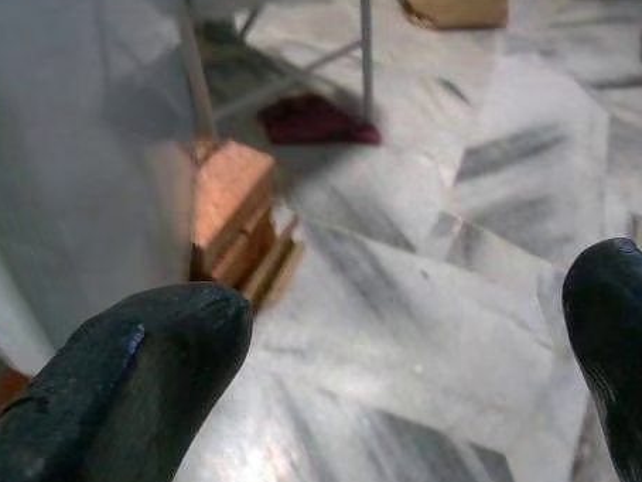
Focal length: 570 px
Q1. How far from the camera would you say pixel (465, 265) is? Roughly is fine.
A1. 1003 millimetres.

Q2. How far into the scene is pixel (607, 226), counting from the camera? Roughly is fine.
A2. 1099 millimetres.

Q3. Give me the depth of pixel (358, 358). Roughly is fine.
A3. 868 millimetres.

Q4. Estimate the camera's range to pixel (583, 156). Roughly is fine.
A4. 1234 millimetres.

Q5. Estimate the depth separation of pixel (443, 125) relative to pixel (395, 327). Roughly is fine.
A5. 344 millimetres.

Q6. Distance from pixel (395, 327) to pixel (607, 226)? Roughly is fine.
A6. 509 millimetres.

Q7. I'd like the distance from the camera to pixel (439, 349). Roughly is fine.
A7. 890 millimetres.

